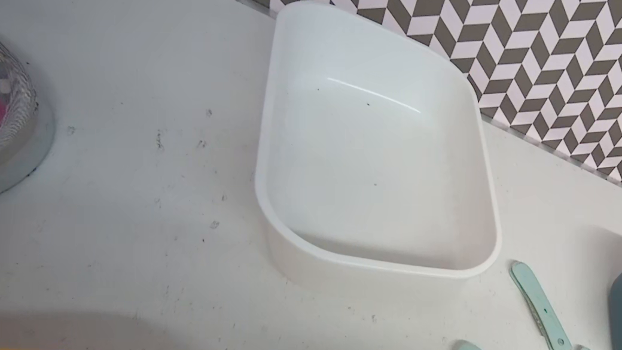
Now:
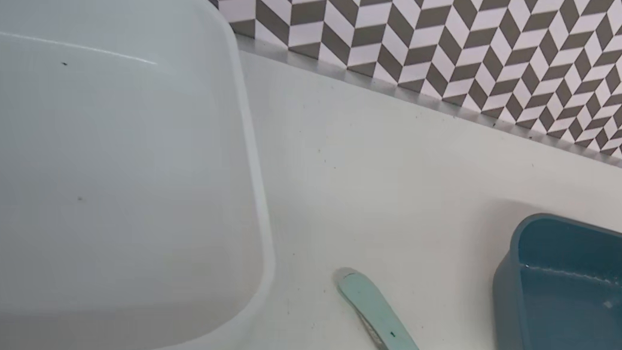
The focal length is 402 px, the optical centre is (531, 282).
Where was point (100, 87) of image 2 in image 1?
[386, 121]
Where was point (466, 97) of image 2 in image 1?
[589, 156]
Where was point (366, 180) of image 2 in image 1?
[524, 203]
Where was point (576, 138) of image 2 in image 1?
out of view
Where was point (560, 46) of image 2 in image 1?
out of view
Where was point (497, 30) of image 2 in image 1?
out of view
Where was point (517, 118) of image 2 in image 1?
out of view
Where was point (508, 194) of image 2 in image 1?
[618, 231]
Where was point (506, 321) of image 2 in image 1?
out of view
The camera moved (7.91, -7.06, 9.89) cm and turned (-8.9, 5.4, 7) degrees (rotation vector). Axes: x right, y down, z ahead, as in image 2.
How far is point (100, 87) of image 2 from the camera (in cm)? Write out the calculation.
Match in image 1: (386, 121)
Lens distortion: small, but non-square pixels can throw off triangulation
Depth by eye ≈ 26.3 cm
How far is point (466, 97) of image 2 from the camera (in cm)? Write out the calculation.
Match in image 1: (589, 156)
Lens distortion: small, but non-square pixels can throw off triangulation
Depth by eye ≈ 47.4 cm
